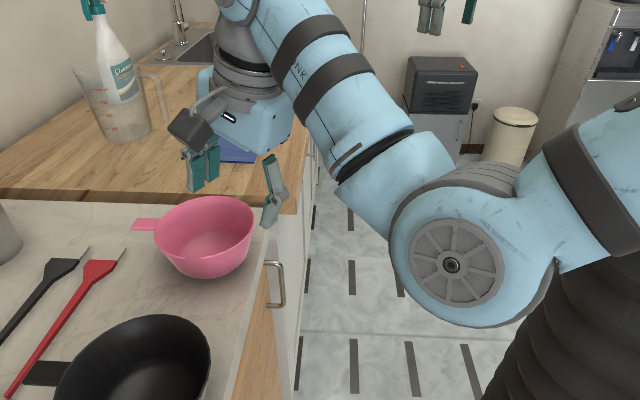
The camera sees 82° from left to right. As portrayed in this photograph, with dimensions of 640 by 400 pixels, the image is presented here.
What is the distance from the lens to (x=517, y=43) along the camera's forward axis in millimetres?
2172

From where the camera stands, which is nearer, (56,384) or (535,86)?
(56,384)

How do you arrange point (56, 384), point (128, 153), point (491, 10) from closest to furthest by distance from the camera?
point (56, 384) < point (128, 153) < point (491, 10)

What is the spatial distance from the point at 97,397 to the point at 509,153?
2.40 m

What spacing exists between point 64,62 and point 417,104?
5.480 feet

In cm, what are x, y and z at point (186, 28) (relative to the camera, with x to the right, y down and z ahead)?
(-52.2, -67.0, 145.2)

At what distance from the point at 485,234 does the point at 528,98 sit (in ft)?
8.52

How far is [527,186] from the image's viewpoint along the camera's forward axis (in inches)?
6.88

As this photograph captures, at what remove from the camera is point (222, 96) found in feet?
1.03

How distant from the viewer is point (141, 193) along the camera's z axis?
654 mm

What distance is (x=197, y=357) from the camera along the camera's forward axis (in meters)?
0.38

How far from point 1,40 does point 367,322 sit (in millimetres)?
1390

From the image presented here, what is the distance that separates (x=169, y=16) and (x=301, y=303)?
1.26m

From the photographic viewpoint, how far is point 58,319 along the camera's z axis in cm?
44.5

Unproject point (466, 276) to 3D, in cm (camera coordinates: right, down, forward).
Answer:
(7.6, 3.9, 19.2)

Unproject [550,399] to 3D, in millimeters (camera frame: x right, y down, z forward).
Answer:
(266, 230, 429)

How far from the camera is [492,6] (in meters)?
2.06

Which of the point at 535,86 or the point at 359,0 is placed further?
the point at 535,86

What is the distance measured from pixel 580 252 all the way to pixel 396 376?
130.7 cm

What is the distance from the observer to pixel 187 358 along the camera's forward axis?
0.40 metres

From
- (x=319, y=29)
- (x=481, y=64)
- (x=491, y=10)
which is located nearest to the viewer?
(x=319, y=29)

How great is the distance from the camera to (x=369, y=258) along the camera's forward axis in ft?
5.85

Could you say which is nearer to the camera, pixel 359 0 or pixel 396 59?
pixel 359 0
